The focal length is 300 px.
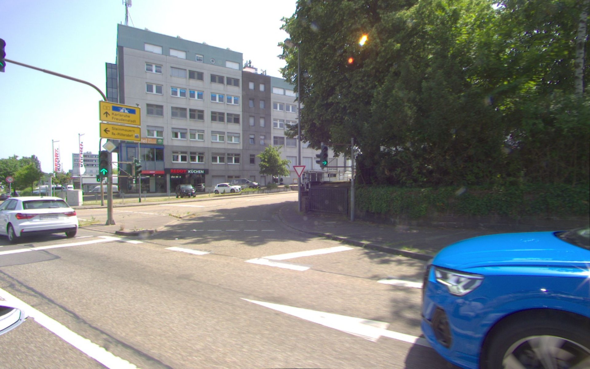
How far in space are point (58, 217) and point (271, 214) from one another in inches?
453

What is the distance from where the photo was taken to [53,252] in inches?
304

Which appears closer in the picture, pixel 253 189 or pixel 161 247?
pixel 161 247

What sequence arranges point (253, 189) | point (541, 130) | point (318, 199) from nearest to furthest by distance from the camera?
1. point (541, 130)
2. point (318, 199)
3. point (253, 189)

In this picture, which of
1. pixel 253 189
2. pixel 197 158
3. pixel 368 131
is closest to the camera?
pixel 368 131

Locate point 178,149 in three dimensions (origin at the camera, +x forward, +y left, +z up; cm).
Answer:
(4612, 1792, 594)

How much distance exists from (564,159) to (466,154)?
253 centimetres

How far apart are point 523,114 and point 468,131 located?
1460 millimetres

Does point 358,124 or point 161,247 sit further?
point 358,124

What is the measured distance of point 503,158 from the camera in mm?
9352

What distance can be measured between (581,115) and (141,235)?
550 inches

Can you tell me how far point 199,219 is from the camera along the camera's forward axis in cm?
1604

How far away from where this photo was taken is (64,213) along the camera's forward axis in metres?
9.77

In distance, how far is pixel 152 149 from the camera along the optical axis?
49.0m

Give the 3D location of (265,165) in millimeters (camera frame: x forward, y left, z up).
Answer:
(46892, 4719, 3648)

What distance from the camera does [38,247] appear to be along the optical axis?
8397mm

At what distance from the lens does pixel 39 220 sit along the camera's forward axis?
9.26m

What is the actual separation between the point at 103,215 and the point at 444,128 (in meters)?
19.8

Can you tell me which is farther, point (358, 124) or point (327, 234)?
point (358, 124)

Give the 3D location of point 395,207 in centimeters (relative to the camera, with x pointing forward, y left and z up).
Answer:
(1112, -368, -60)

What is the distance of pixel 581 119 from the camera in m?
8.07

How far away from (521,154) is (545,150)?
60 cm

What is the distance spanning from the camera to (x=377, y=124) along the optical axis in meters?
11.8
